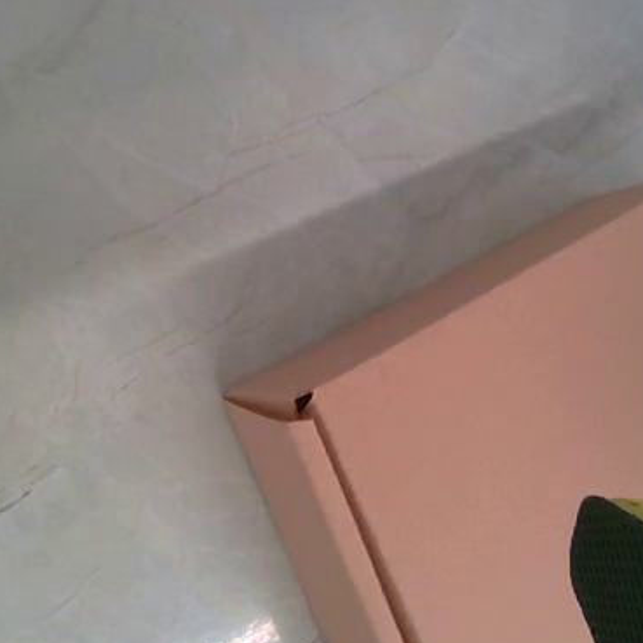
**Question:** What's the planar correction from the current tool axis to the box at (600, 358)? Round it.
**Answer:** You'd move 9 centimeters right and 2 centimeters down.

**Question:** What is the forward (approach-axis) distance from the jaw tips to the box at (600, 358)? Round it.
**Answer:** 8 centimeters or so.

